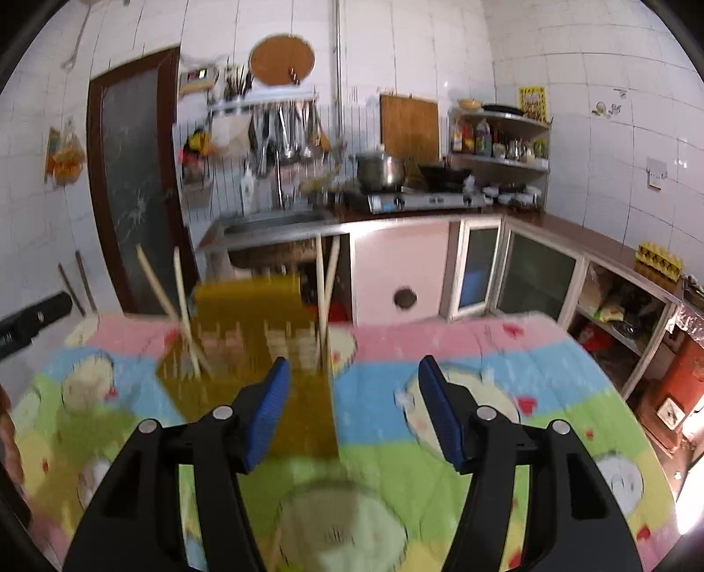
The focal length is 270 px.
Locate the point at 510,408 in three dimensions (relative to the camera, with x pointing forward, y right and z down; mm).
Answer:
(264, 189, 145)

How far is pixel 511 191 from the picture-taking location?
64.32 inches

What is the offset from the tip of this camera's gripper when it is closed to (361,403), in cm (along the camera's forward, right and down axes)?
(17.4, 0.9, 10.0)

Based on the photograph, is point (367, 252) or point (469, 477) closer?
point (469, 477)

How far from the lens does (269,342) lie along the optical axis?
0.844 feet

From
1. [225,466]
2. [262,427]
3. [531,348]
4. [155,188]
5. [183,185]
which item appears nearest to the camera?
[225,466]

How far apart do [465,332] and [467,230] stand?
1041 millimetres

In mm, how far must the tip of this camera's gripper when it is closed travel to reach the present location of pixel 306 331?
135

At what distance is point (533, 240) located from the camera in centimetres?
116.0

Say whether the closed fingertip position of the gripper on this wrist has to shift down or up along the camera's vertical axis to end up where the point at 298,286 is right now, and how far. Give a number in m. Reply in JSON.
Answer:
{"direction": "up", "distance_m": 0.038}

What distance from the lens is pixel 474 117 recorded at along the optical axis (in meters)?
1.471

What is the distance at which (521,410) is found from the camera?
257 millimetres

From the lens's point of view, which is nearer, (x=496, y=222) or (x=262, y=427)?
(x=262, y=427)

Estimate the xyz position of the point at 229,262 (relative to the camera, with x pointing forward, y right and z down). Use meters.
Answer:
(1.099, -0.540, -0.118)

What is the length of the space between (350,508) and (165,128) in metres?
1.716

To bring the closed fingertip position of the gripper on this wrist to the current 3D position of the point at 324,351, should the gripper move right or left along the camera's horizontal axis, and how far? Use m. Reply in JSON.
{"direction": "left", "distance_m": 0.025}

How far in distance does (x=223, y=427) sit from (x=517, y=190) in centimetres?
207.0

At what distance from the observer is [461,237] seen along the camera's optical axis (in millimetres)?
1292

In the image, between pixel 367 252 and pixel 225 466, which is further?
pixel 367 252

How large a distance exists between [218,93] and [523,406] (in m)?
1.679

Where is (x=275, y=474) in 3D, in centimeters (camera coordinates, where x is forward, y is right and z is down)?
(21.8, -7.8, 18.6)

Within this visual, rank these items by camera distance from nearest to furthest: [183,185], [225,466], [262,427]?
[225,466], [262,427], [183,185]

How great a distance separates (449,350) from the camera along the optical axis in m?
0.368

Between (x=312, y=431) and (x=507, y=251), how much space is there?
1.501m

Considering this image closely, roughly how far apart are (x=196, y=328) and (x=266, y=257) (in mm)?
870

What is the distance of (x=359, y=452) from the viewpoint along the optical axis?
245mm

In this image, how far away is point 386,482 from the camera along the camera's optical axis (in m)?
0.212
